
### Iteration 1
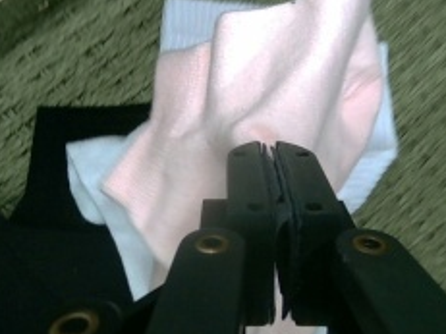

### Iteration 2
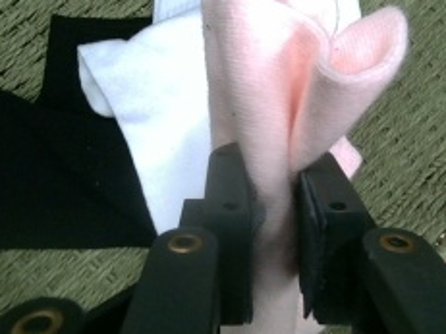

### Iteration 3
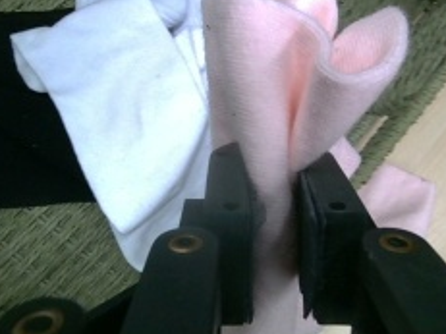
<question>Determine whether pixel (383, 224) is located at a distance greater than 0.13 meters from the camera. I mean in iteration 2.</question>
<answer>yes</answer>
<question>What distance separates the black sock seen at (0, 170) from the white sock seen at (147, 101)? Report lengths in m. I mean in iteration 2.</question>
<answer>Straight line: 0.078 meters.</answer>
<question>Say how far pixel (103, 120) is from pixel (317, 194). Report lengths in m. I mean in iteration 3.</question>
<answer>They're about 0.185 meters apart.</answer>
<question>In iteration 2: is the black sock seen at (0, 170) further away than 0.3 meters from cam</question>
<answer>no</answer>
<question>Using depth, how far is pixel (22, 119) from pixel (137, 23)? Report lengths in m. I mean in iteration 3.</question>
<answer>approx 0.086 meters</answer>
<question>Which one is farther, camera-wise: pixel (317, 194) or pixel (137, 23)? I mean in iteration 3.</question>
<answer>My answer is pixel (137, 23).</answer>
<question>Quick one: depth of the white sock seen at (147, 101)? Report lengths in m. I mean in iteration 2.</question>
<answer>0.204 meters, roughly.</answer>
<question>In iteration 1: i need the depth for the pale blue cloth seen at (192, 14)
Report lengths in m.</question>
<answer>0.201 meters from the camera.</answer>
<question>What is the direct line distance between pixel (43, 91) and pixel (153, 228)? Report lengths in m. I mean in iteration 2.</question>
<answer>Estimated: 0.089 meters.</answer>
